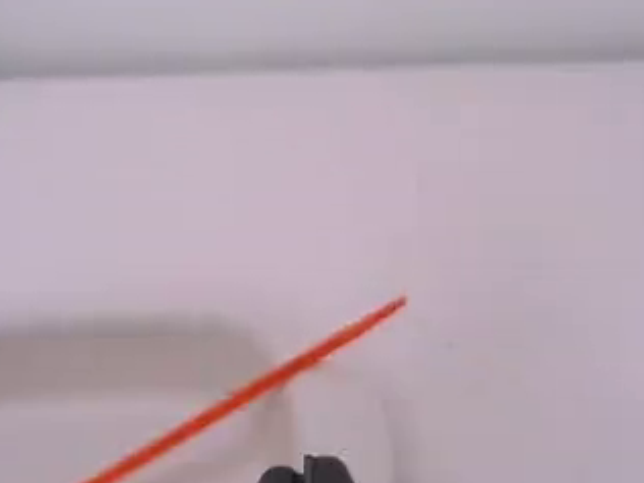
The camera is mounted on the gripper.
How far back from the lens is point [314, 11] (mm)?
547 millimeters

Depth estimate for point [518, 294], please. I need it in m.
0.374 meters

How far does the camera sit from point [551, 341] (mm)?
350 millimeters

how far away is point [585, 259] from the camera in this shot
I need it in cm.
39.4 centimeters

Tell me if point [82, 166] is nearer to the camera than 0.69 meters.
Yes

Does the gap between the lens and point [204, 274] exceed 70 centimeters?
No

